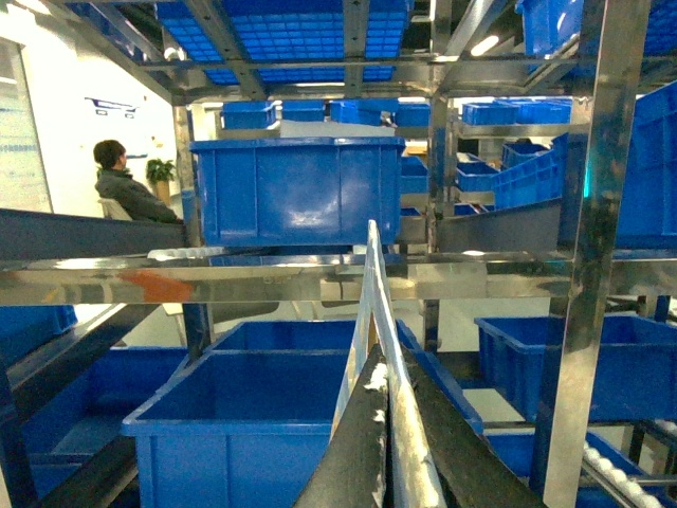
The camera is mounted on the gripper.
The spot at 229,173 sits 68.9 centimetres from the camera.
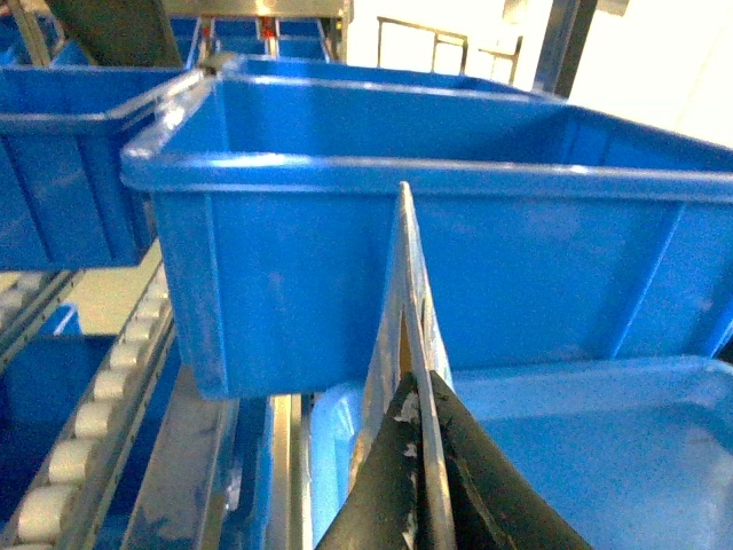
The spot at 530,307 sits 32.9 centimetres from the camera.
